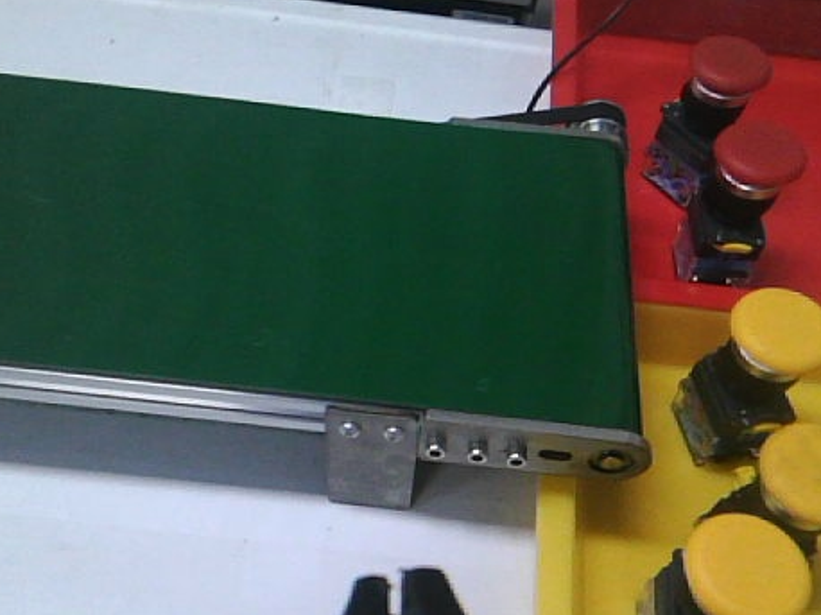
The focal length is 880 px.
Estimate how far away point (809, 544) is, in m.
0.304
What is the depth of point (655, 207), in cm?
46.6
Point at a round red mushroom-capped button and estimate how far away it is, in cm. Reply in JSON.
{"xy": [757, 153], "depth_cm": 37.5}
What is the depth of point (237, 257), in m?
0.337
